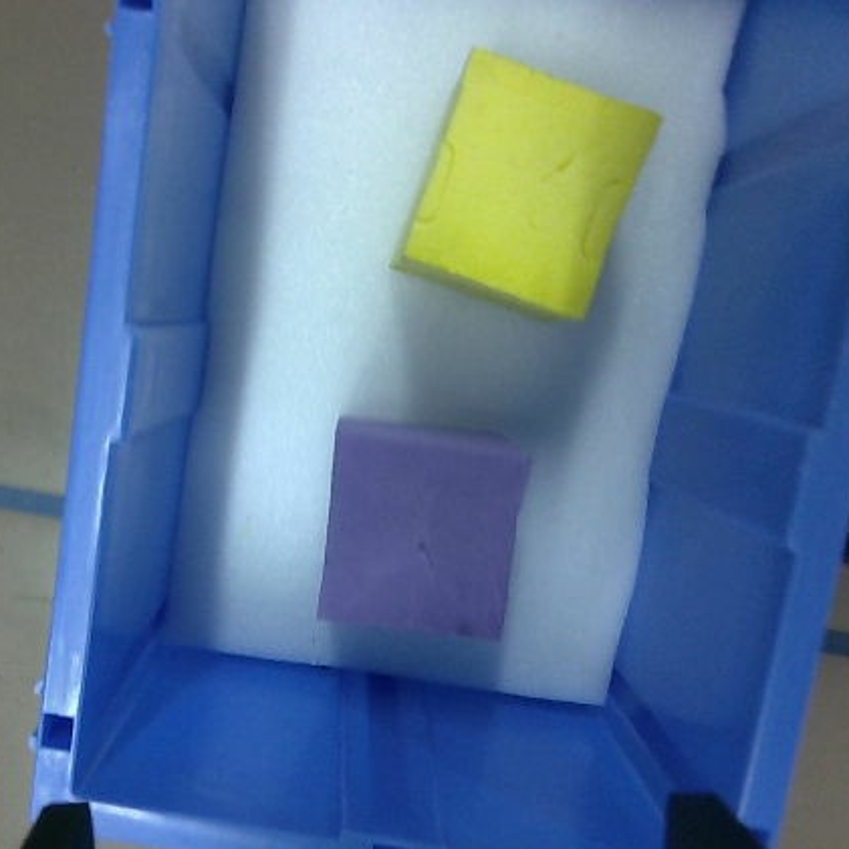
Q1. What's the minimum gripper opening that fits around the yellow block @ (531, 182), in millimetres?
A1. 57 mm

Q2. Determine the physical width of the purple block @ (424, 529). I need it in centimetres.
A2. 5.8 cm

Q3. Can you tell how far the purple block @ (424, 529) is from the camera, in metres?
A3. 0.287 m

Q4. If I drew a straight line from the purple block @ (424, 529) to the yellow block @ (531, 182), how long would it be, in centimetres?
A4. 10.7 cm

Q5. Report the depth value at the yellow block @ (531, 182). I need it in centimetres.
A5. 27.3 cm

